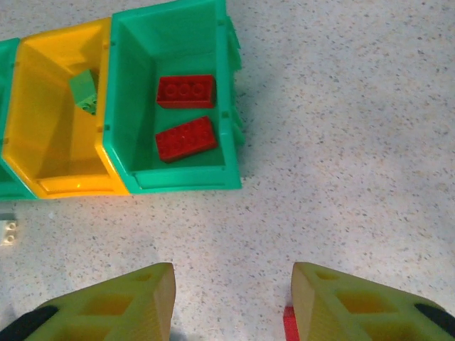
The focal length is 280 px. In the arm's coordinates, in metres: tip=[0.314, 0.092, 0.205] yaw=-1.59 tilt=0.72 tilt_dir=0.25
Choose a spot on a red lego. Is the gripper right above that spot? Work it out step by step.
Red lego: at (192, 138)
Spot straight below the gripper: (278, 250)
Gap right in the picture ≈ -0.081 m
Gap up in the picture ≈ 0.116 m
Picture right, in the arm's axes = (cos(yaw), sin(yaw)) = (cos(-1.59), sin(-1.59)) = (-0.019, -1.000)
Picture up, in the arm's axes = (-sin(yaw), cos(yaw)) = (1.000, -0.019)
Move = gap right × picture right + gap up × picture up = -0.081 × (-0.019, -1.000) + 0.116 × (1.000, -0.019) = (0.118, 0.079) m
New position = tip + move = (0.314, 0.092) + (0.118, 0.079) = (0.432, 0.171) m
Length of the move = √(0.118² + 0.079²) = 0.142 m
Lined up (within 0.02 m)? 0.142 ≥ 0.02, so no
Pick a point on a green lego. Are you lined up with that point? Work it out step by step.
Green lego: at (82, 84)
Spot straight below the gripper: (278, 250)
Gap right in the picture ≈ -0.219 m
Gap up in the picture ≈ 0.194 m
Picture right, in the arm's axes = (cos(yaw), sin(yaw)) = (cos(-1.59), sin(-1.59)) = (-0.019, -1.000)
Picture up, in the arm's axes = (-sin(yaw), cos(yaw)) = (1.000, -0.019)
Move = gap right × picture right + gap up × picture up = -0.219 × (-0.019, -1.000) + 0.194 × (1.000, -0.019) = (0.198, 0.215) m
New position = tip + move = (0.314, 0.092) + (0.198, 0.215) = (0.512, 0.307) m
Length of the move = √(0.198² + 0.215²) = 0.292 m
Lined up (within 0.02 m)? 0.292 ≥ 0.02, so no
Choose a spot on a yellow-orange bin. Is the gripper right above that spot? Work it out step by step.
Yellow-orange bin: at (52, 145)
Spot straight below the gripper: (278, 250)
Gap right in the picture ≈ -0.259 m
Gap up in the picture ≈ 0.124 m
Picture right, in the arm's axes = (cos(yaw), sin(yaw)) = (cos(-1.59), sin(-1.59)) = (-0.019, -1.000)
Picture up, in the arm's axes = (-sin(yaw), cos(yaw)) = (1.000, -0.019)
Move = gap right × picture right + gap up × picture up = -0.259 × (-0.019, -1.000) + 0.124 × (1.000, -0.019) = (0.129, 0.257) m
New position = tip + move = (0.314, 0.092) + (0.129, 0.257) = (0.443, 0.349) m
Length of the move = √(0.129² + 0.257²) = 0.288 m
Lined up (within 0.02 m)? 0.288 ≥ 0.02, so no
